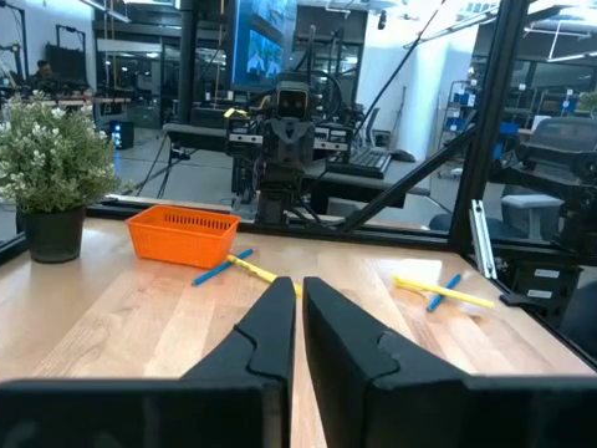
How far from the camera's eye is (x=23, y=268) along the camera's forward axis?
0.511 metres

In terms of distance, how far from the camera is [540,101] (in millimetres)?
4794

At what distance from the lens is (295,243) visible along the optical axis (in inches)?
29.38

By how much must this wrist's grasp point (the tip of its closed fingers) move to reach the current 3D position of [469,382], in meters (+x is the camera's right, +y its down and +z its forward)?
(0.015, -0.006, -0.073)

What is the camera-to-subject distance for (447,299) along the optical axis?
1.945ft

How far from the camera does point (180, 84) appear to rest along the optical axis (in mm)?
1210

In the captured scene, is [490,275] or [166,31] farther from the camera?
[166,31]

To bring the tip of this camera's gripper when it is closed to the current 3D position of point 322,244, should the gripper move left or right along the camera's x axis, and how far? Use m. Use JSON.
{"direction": "right", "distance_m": 0.042}

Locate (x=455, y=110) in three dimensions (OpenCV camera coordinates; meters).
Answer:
(1.788, -1.305, 4.782)

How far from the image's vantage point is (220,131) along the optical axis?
116.9cm

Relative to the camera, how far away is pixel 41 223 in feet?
1.646

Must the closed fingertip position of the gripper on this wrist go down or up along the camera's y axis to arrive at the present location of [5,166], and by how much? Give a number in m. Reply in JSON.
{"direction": "up", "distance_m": 0.089}

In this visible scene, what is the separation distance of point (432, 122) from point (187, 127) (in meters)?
4.266

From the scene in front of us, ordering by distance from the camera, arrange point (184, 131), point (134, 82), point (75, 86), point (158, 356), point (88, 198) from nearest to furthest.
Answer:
point (158, 356), point (88, 198), point (184, 131), point (75, 86), point (134, 82)

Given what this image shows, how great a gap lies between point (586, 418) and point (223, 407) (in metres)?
0.032

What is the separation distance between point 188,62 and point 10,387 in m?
1.307

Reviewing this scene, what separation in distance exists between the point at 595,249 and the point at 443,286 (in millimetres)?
386

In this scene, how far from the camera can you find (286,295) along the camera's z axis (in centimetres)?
9.2

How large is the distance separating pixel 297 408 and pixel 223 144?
940 millimetres

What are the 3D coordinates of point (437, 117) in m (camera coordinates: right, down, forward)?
(1.607, -1.244, 4.865)

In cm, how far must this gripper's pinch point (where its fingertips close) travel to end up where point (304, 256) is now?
57.3

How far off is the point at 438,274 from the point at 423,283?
9.0 centimetres

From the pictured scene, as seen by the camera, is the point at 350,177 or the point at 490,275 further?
the point at 350,177

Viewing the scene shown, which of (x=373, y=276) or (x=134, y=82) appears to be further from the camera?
(x=134, y=82)

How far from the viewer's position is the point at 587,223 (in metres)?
0.798

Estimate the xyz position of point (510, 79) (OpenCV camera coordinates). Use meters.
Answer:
(0.354, -0.244, 0.707)

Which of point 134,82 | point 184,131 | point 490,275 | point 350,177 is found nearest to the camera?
point 490,275
